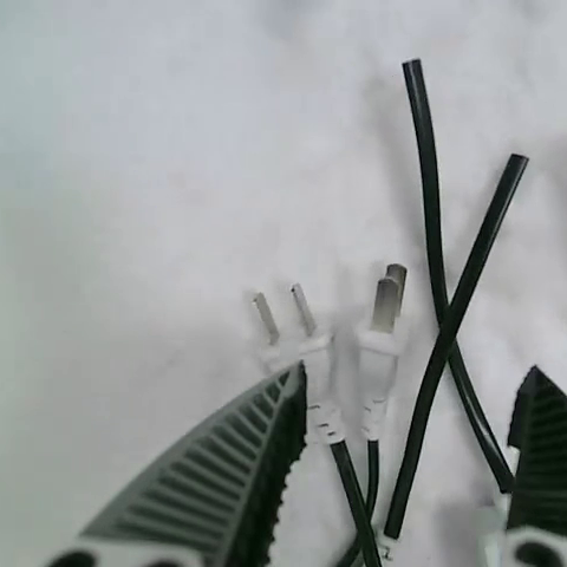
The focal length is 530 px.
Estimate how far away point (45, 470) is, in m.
0.206
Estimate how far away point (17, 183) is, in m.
0.181
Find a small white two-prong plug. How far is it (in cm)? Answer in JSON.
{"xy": [382, 336], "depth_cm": 15.8}
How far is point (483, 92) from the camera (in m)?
0.149
